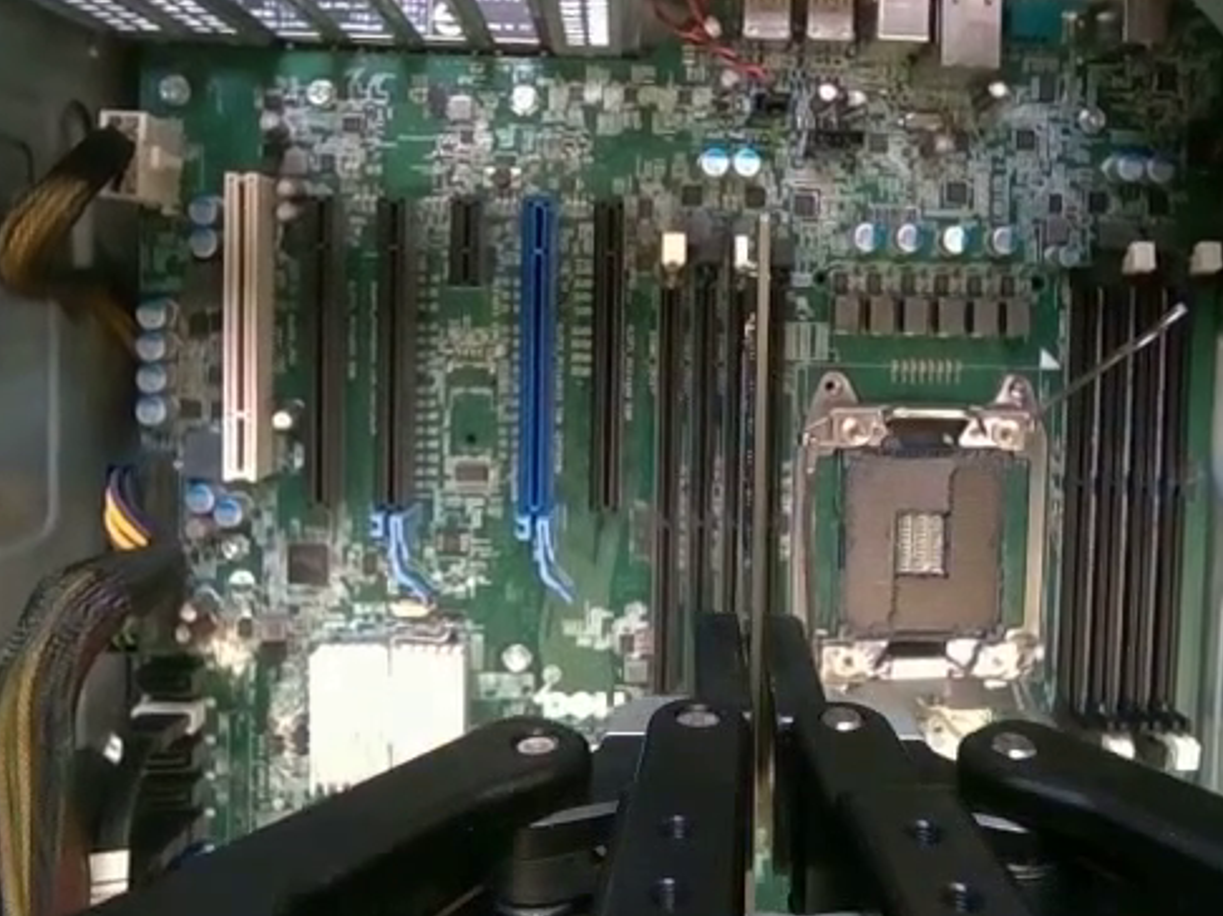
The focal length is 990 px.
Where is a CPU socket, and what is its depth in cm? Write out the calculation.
Location: (924, 532)
Edge pixels: (913, 680), (921, 405)
Apparent span = sqrt((921 - 913)^2 + (680 - 405)^2) = 275 px
Actual span: about 8.2 cm
Depth = focal length * actual span / apparent span = 990 * 8.2 / 275 = 29.5 cm
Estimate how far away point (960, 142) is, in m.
0.29
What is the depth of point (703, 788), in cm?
9.2
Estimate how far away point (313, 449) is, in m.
0.28
